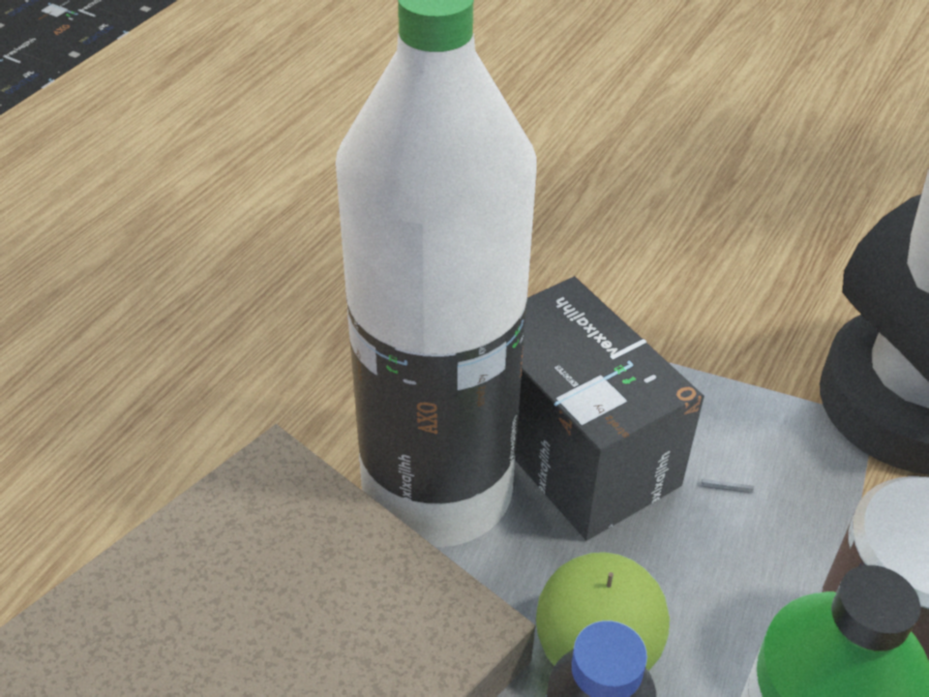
In the real scene, the box at (599,410) and the bottle at (436,278) are separated by fifteen centimetres, point to point.
In the real scene, the spot at (546,525) and the spot at (907,260) are separated by twenty-five centimetres, point to point.
In the real scene, the spot at (214,481) and the spot at (633,433) are separated by twenty-three centimetres, point to point.
In the real scene, the spot at (308,539) and the spot at (862,307) are separated by thirty-four centimetres, point to point.
Of the bottle at (436,278) and the spot at (382,486), the one sitting further away is the spot at (382,486).
The distance from the camera to the spot at (633,433) comes out to sixty centimetres.
The depth of the box at (599,410) is sixty-one centimetres.
The estimated depth of the spot at (907,260) from the camera is sixty-four centimetres.
